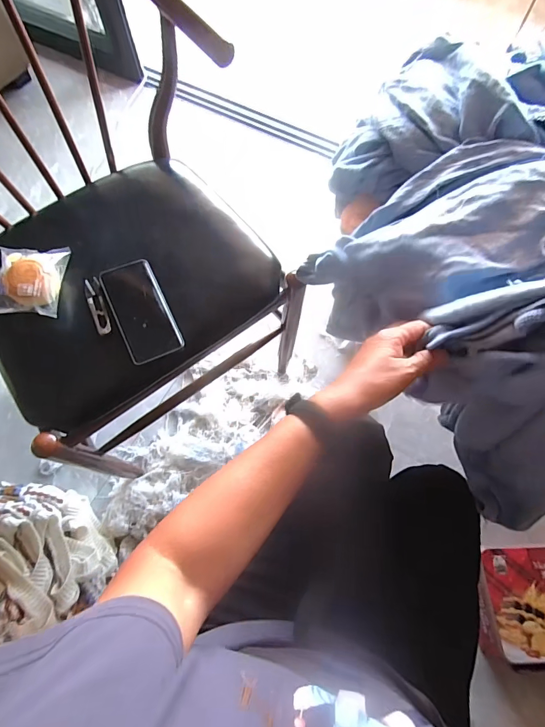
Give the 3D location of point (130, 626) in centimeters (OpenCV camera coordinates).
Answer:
(-8.3, 15.2, 21.5)

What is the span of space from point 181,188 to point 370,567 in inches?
26.04

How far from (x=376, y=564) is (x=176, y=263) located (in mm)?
524

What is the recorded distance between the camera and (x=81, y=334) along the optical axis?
554mm

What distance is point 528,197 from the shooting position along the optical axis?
0.39m

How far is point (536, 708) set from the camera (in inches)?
28.41

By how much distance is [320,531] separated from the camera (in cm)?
53.8

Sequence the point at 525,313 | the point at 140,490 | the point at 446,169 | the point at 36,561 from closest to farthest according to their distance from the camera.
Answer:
the point at 525,313 → the point at 446,169 → the point at 36,561 → the point at 140,490

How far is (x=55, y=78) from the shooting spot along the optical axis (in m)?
1.15

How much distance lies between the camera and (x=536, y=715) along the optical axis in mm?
719

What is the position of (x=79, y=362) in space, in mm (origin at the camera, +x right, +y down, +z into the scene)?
(-283, -1, 551)

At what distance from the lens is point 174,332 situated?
0.54 meters

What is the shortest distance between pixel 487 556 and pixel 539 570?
92 mm

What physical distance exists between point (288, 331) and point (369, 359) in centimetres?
39.4

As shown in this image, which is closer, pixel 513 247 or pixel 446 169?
pixel 513 247

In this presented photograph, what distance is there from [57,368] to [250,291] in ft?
1.03

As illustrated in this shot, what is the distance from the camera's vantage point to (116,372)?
565 millimetres

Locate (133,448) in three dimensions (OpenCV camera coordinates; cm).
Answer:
(-33.2, 20.3, 89.9)

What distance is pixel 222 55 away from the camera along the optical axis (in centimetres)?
45.7

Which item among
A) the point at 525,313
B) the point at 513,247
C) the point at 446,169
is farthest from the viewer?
the point at 446,169

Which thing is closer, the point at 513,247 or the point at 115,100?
the point at 513,247

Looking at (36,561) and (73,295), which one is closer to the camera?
(73,295)

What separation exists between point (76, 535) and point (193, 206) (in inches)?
26.96
